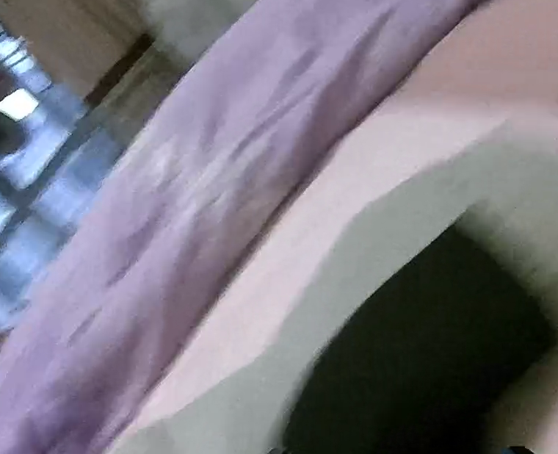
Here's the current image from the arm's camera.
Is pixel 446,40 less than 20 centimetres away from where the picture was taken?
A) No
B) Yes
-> A)
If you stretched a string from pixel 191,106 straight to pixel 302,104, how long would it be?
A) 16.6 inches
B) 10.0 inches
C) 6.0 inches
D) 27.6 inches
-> B)
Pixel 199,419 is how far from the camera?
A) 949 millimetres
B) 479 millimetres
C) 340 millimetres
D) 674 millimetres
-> C)
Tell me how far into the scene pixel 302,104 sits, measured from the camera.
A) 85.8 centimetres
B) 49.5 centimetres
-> B)
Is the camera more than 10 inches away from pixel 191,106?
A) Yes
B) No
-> A)
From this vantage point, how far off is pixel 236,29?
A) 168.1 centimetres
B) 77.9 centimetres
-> B)
